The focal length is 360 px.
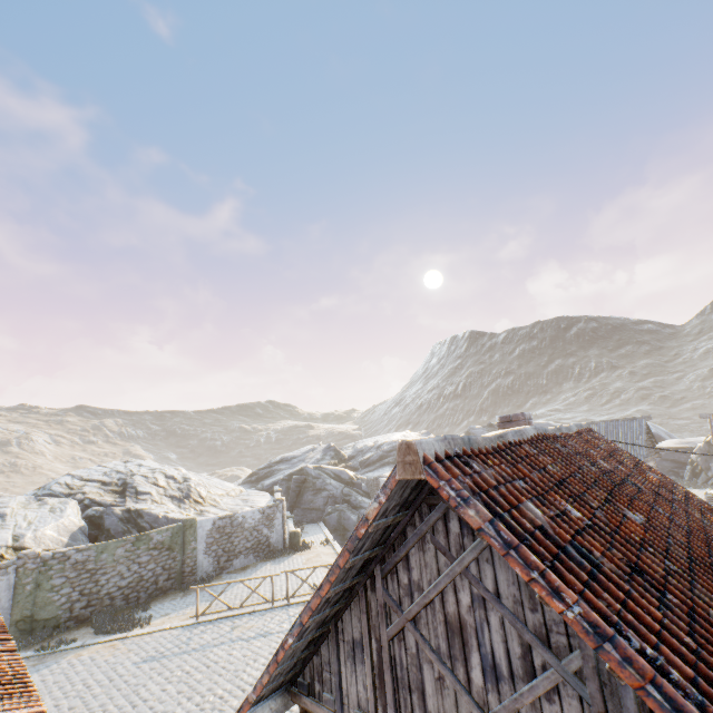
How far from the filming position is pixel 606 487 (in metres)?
4.75

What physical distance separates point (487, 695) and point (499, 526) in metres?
1.77

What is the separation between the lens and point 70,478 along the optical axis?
2456cm

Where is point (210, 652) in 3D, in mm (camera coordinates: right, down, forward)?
(-4796, 9684, 11672)

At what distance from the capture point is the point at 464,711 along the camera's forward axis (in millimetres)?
3195

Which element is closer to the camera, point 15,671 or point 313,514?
point 15,671

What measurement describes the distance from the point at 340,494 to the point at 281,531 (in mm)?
9752

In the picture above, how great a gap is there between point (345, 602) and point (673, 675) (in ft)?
9.97

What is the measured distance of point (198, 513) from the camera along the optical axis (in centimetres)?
2486

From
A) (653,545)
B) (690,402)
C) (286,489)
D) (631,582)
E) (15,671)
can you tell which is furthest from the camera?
(690,402)

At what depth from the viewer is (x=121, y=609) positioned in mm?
15906

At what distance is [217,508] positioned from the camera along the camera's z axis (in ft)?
86.2

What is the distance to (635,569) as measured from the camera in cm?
305

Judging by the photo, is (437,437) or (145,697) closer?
(437,437)

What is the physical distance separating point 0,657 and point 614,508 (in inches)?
388

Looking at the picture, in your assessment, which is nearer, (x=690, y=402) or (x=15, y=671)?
(x=15, y=671)

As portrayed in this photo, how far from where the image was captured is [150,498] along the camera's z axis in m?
24.0

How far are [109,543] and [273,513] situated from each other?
885 centimetres

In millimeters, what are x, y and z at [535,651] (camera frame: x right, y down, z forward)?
(1446, 2383, 2883)

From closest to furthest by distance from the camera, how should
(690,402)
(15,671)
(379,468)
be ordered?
(15,671), (379,468), (690,402)

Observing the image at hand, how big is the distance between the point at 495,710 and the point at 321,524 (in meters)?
28.5

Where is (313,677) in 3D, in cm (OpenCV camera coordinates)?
(-53, 398, 442)

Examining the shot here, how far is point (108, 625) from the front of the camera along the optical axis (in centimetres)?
1419
